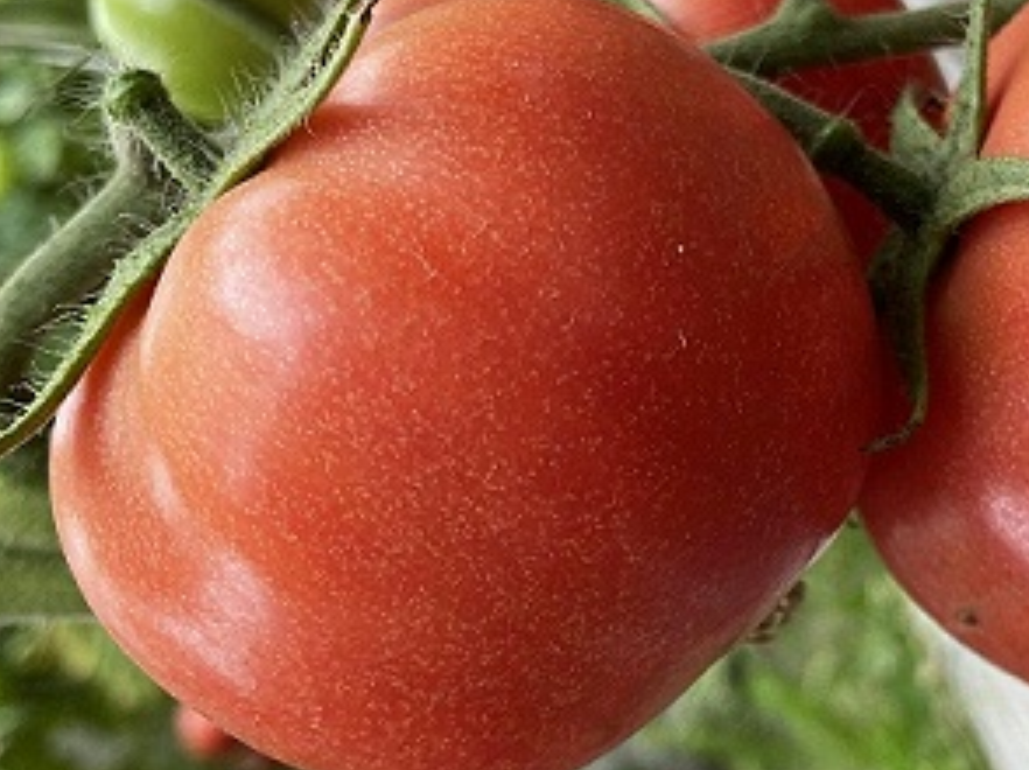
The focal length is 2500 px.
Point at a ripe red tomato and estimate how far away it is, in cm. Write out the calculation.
Position in the image: (477, 404)
Endpoints: (183, 698), (764, 117)
Size in pixels = sqrt((764 - 183)**2 + (698 - 117)**2) = 822 px
Actual size ~ 7.6 cm
Distance from the camera = focal length * actual size / size in pixels = 2500 * 7.6 / 822 = 23.1 cm
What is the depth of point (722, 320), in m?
0.23
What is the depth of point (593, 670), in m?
0.23
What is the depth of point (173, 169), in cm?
23.5
